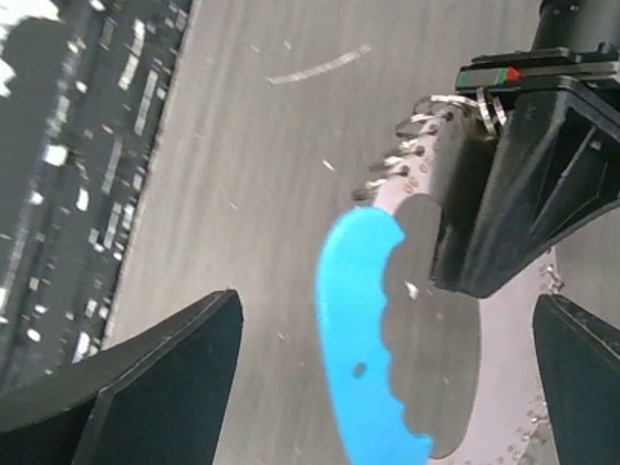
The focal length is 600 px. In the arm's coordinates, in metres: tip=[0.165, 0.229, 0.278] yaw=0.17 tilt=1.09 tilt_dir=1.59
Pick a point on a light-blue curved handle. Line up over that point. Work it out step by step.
Light-blue curved handle: pixel (388, 456)
Going straight down, the gripper lands at: (337, 318)
Error right in the picture ≈ 0.027 m
Error up in the picture ≈ -0.051 m
Picture right, in the arm's axes = (cos(yaw), sin(yaw)) = (cos(0.17), sin(0.17)) = (0.986, 0.169)
Picture up, in the arm's axes = (-sin(yaw), cos(yaw)) = (-0.169, 0.986)
Move = error right × picture right + error up × picture up = 0.027 × (0.986, 0.169) + (-0.051) × (-0.169, 0.986) = (0.035, -0.046) m
Goal = tip + move = (0.165, 0.229) + (0.035, -0.046) = (0.200, 0.183) m
Distance to move = √(0.035² + (-0.046)²) = 0.058 m
Lined up before moving (within 0.02 m)? 0.058 ≥ 0.02, so no
